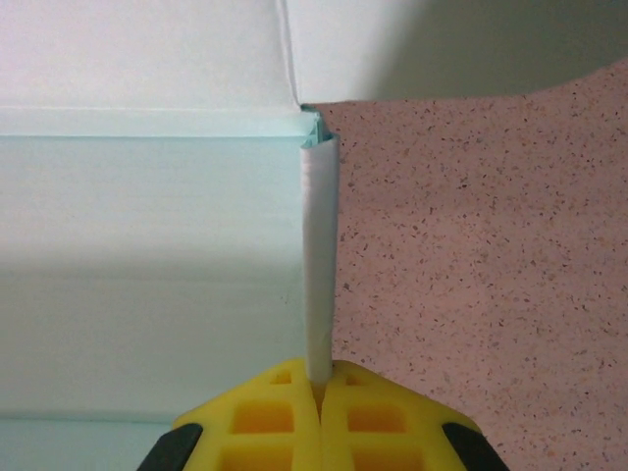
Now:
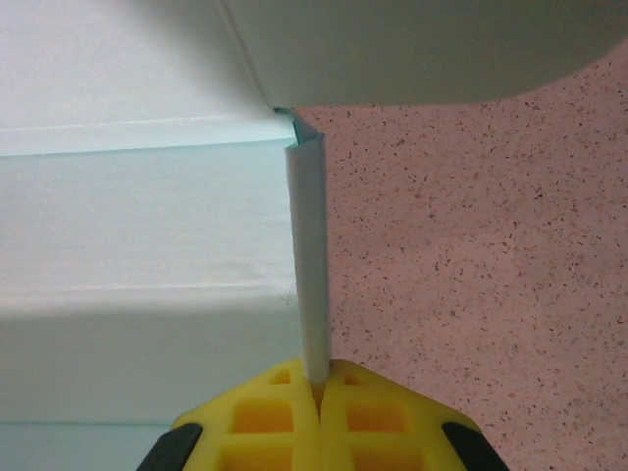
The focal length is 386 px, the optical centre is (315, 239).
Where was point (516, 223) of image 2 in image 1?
[433, 209]
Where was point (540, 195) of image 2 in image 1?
[464, 185]
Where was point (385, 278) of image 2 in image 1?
hidden
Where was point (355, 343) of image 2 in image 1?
hidden
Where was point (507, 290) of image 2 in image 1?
[405, 274]
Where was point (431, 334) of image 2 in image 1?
hidden
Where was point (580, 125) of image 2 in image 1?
[525, 120]
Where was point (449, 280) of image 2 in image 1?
[352, 253]
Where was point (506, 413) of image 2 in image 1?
hidden
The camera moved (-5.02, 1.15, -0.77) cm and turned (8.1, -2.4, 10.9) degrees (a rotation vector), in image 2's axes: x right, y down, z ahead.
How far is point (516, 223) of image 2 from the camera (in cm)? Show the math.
In image 1: (433, 209)
Lens distortion: small
Without the rotation = (433, 209) rotated by (-8.1, 2.4, -10.9) degrees = (447, 240)
Parallax in x = 447 − 516 = -69 px
Pixels from centre = 447 − 315 = 132 px
Depth = (focal length × move right − pixels from centre × move ahead) ÷ parallax = (386 × (-5.02) − 132 × (-0.77)) ÷ (-69) = (-1937.72 − (-101.64)) ÷ (-69) = -1836.08 ÷ (-69) = 26.6 cm
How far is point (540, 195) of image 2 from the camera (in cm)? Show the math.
In image 1: (464, 185)
Lens distortion: small
Without the rotation = (464, 185) rotated by (-8.1, 2.4, -10.9) degrees = (473, 210)
Parallax in x = 473 − 540 = -67 px
Pixels from centre = 473 − 315 = 158 px
Depth = (focal length × move right − pixels from centre × move ahead) ÷ parallax = (386 × (-5.02) − 158 × (-0.77)) ÷ (-67) = (-1937.72 − (-121.66)) ÷ (-67) = -1816.06 ÷ (-67) = 27.1 cm
